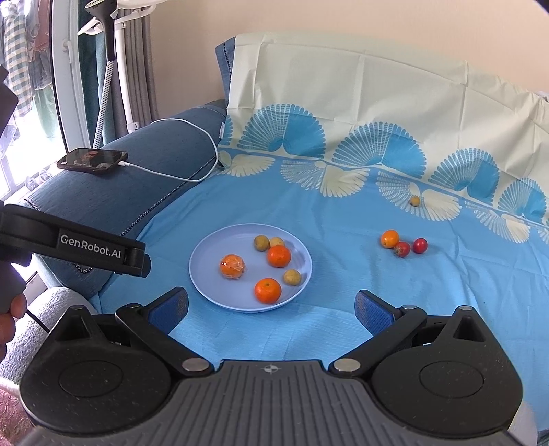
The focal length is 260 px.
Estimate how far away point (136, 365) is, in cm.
5.2
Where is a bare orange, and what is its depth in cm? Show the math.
Position in the image: (279, 256)
Opposite edges: (266, 256), (291, 256)
Size in the image = 291 - 266 = 25 px
Actual size ≈ 4.0 cm
Depth = focal length * actual size / size in the image = 260 * 4.0 / 25 = 41.6 cm
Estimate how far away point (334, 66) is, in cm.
59.2
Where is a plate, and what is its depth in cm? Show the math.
Position in the image: (206, 271)
Opposite edges: (188, 268), (312, 268)
Size in the image = 312 - 188 = 124 px
Actual size ≈ 19.4 cm
Depth = focal length * actual size / size in the image = 260 * 19.4 / 124 = 40.7 cm
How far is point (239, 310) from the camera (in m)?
0.328
